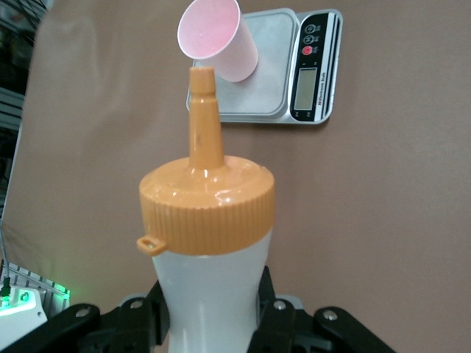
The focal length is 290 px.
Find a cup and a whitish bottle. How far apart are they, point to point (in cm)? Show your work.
Cup: at (218, 37), depth ≈ 35.3 cm
Whitish bottle: at (210, 295), depth ≈ 10.3 cm
Gap in the image plane ≈ 21.9 cm
Depth gap = 35.3 - 10.3 = 25.0 cm
Total distance = √(gap in the image plane² + depth gap²) = √(21.9² + 25.0²) = 33.2 cm
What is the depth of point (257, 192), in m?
0.095
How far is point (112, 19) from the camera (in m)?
0.553
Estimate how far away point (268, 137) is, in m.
0.386
